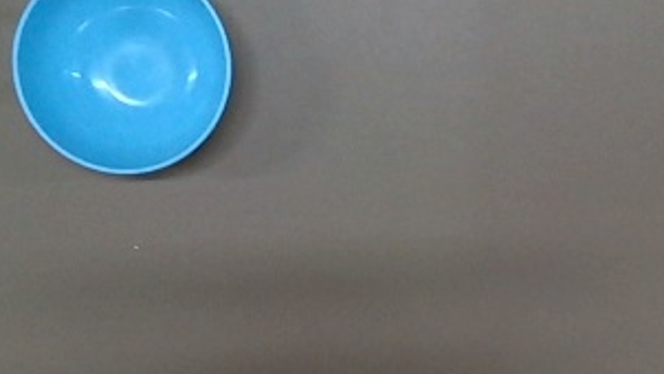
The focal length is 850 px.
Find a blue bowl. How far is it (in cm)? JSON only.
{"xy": [122, 53], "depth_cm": 56.7}
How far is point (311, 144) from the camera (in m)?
0.593
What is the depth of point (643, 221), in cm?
61.5
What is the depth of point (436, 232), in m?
0.607
